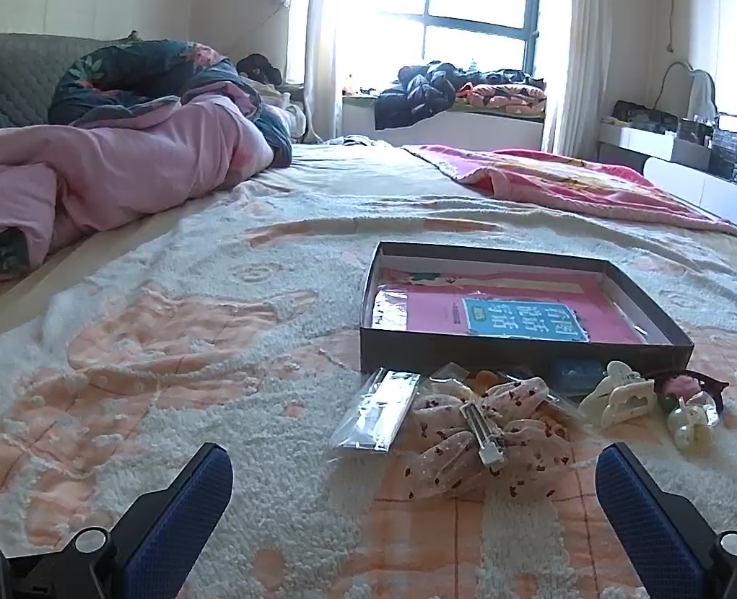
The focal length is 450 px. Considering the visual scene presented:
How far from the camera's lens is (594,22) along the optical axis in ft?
7.684

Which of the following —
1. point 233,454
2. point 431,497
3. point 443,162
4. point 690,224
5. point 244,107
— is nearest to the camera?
point 431,497

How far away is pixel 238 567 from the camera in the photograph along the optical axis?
0.603ft

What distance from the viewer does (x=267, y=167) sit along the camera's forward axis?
1304 millimetres

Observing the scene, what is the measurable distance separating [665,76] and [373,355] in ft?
11.113

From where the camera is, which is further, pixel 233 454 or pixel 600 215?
pixel 600 215

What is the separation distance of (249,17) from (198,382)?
117.86 inches

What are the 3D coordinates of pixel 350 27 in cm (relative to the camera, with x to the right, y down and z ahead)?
(-17.2, -197.4, 280.4)

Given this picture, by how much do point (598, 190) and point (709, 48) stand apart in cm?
214.9

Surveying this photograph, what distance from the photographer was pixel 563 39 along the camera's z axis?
2.462 meters

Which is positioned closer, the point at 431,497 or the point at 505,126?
the point at 431,497

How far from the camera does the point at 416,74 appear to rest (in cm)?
284.2

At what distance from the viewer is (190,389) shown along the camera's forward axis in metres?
0.321

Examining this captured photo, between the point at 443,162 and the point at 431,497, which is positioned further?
the point at 443,162

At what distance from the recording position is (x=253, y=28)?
251.0 cm

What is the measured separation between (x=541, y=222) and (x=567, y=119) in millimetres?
2370

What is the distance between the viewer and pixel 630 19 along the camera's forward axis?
2351 millimetres

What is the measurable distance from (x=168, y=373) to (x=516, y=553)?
288mm

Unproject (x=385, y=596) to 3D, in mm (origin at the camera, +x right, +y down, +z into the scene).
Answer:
(5, 140, 177)

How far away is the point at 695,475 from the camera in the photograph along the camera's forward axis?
220 mm

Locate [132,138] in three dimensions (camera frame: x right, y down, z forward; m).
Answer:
(-0.460, -0.313, 0.736)

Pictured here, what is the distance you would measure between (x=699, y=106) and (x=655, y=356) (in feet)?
9.462

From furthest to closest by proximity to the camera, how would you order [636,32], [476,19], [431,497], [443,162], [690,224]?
[476,19] → [636,32] → [443,162] → [690,224] → [431,497]
